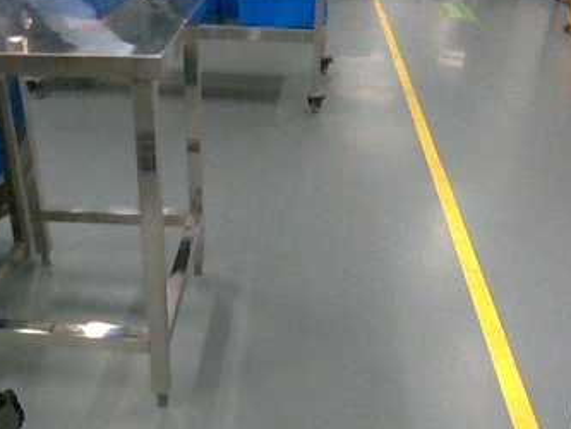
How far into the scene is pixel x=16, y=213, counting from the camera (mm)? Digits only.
1902

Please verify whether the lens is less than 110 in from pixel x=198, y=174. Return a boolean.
true

